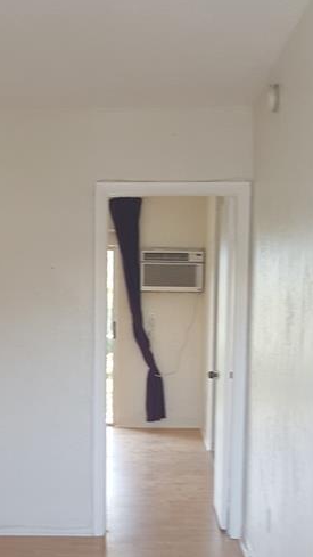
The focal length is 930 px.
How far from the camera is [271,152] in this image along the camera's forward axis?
4.50 m

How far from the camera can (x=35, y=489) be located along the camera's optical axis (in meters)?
5.25

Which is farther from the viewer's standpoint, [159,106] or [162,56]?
[159,106]

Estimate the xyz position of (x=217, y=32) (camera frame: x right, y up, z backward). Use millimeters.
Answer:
(230, 924, -3749)

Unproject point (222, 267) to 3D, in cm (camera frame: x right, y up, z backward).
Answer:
(46, 7, -665)

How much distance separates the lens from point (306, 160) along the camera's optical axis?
3.35 metres

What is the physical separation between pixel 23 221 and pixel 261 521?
7.01ft

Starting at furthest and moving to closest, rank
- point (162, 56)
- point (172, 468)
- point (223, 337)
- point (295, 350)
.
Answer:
1. point (172, 468)
2. point (223, 337)
3. point (162, 56)
4. point (295, 350)

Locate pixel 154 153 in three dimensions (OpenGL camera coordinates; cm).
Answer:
(-2, 68, -531)

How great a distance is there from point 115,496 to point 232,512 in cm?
129

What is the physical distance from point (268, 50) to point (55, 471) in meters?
2.57

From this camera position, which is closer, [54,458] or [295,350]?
[295,350]

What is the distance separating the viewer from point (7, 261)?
17.3 feet

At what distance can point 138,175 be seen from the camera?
5.29 meters

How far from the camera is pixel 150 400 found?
9.13m

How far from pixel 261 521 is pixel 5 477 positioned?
1.61 meters

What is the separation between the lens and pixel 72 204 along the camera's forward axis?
5.28 m

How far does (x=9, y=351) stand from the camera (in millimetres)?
5248

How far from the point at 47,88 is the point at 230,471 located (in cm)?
233

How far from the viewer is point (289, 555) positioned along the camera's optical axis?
3.41 m

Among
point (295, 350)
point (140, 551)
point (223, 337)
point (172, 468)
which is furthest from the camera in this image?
point (172, 468)

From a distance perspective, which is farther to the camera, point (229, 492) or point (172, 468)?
point (172, 468)

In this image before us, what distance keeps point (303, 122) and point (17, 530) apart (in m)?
2.98
